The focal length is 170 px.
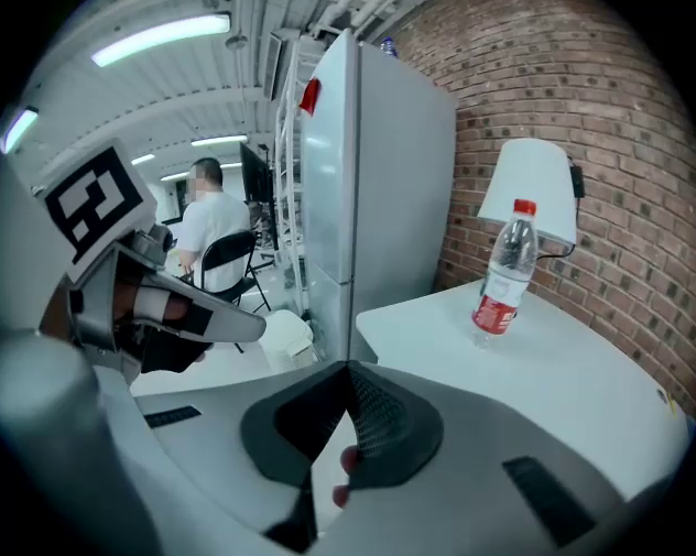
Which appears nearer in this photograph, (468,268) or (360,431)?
(360,431)

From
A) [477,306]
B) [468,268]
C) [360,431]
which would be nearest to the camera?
[360,431]

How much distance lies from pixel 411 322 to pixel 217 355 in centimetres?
134.9

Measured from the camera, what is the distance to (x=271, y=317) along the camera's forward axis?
0.781 meters

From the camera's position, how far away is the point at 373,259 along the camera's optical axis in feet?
1.830

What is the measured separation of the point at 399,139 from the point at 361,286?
50.3cm

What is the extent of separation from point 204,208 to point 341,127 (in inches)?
31.66

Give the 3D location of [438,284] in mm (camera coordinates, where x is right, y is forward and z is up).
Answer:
(491, 834, -35)

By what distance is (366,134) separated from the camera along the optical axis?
1.222 ft

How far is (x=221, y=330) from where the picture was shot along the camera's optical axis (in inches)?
4.47

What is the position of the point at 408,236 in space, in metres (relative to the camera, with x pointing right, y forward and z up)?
(0.224, 0.592, 0.157)

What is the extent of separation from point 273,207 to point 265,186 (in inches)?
12.98

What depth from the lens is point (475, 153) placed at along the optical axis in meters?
0.506

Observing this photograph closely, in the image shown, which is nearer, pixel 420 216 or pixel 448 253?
pixel 420 216

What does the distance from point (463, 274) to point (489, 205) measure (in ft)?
1.788

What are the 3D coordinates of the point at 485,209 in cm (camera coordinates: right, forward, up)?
(27.0, 26.0, 13.5)

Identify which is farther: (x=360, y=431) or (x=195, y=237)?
(x=195, y=237)

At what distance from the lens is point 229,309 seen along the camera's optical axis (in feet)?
0.378

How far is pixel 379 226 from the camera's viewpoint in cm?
51.4

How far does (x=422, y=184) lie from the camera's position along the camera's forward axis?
0.529 m

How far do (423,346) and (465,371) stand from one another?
0.070 metres

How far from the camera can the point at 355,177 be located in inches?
16.25

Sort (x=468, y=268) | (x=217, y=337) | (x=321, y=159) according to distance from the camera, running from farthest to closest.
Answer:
(x=468, y=268)
(x=321, y=159)
(x=217, y=337)
